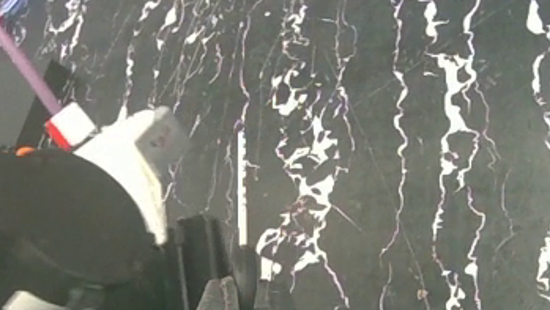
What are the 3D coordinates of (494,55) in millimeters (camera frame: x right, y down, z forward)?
(139, -62, 442)

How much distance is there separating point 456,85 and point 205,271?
22.0 cm

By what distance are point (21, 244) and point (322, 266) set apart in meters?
0.27

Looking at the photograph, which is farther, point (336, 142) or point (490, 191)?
point (336, 142)

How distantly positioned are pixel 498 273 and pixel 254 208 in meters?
0.18

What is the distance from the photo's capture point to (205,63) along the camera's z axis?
60.2 centimetres

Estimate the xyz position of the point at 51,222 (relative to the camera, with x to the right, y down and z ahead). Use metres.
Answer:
(-0.071, 0.022, 0.215)

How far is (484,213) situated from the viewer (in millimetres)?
398

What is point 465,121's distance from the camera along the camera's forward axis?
43.2 centimetres

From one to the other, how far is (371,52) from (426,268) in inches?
6.79

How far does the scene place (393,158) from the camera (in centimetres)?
44.9

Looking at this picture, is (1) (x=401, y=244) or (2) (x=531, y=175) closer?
(2) (x=531, y=175)

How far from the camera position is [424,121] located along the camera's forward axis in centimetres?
44.8

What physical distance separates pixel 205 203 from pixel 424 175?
0.580 feet

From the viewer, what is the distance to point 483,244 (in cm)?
39.0

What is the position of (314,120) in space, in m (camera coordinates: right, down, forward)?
(0.028, -0.024, 0.503)

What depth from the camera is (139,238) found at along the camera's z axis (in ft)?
0.78

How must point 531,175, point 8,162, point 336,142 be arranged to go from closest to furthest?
point 8,162 < point 531,175 < point 336,142

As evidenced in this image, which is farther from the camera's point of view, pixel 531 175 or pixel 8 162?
pixel 531 175

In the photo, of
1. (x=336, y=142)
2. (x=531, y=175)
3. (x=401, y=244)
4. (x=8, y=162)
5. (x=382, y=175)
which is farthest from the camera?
(x=336, y=142)

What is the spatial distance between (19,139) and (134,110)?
0.449 feet

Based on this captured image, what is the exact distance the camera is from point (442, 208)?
0.41 m

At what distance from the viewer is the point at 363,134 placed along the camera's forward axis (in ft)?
1.55
